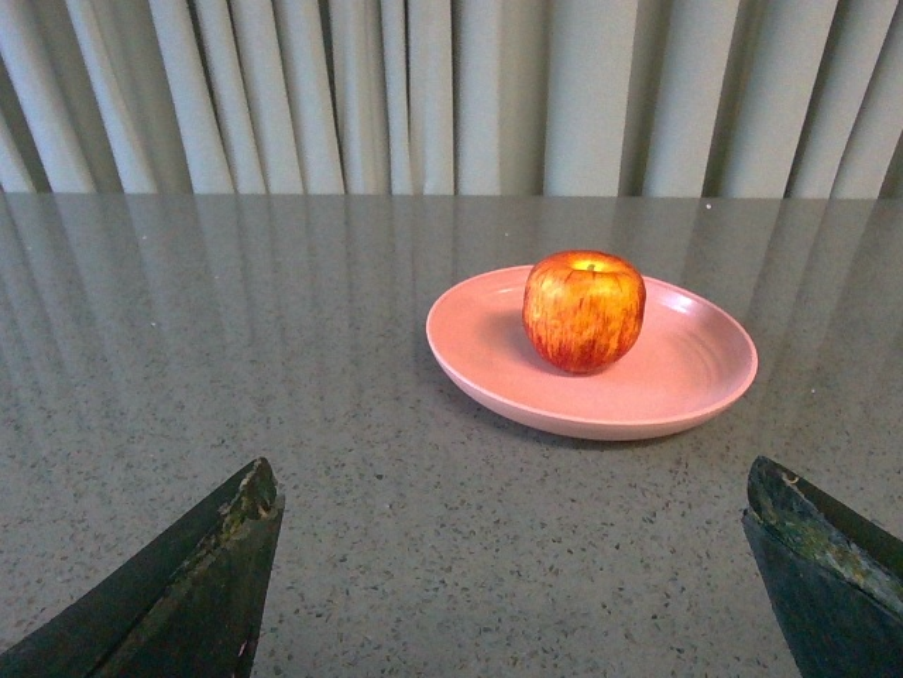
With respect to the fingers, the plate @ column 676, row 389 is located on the right.
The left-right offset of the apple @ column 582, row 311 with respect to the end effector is 6.2 centimeters to the right.
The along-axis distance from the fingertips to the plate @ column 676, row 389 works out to 19.4 centimeters.
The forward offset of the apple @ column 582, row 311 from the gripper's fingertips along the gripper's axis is 19.5 centimeters.
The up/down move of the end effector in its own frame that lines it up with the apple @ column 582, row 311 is 6.6 centimeters down.
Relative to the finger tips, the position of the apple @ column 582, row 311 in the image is higher.
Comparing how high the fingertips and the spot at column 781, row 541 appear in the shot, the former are higher.
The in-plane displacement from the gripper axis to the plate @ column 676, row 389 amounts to 12.3 centimeters to the right and 11.6 centimeters down.
